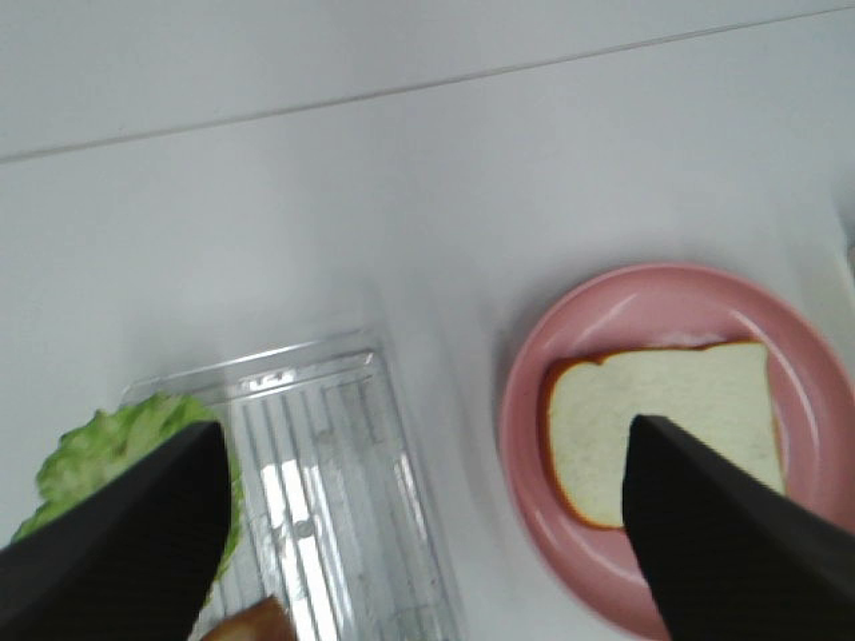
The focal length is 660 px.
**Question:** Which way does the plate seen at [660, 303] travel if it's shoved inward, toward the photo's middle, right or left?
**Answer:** left

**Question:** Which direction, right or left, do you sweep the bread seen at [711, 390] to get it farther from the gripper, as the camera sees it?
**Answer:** right

